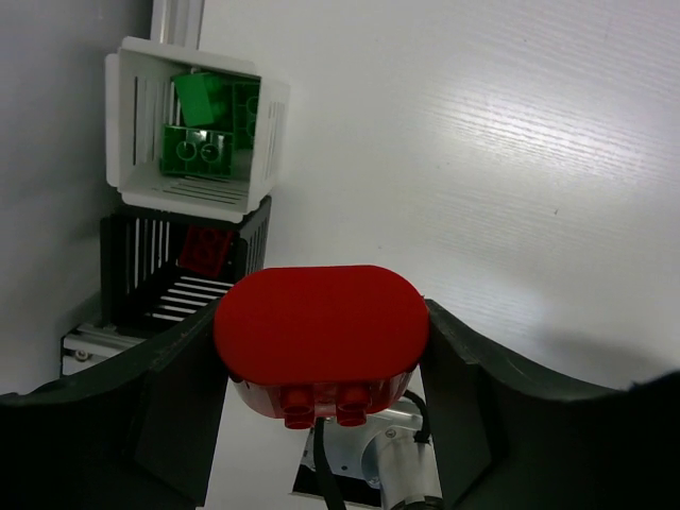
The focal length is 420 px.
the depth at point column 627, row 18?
~29.3 centimeters
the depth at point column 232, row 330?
~11.4 centimeters
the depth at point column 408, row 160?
~32.7 centimeters
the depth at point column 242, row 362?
~11.0 centimeters
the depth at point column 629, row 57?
~30.1 centimeters
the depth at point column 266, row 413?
~12.9 centimeters
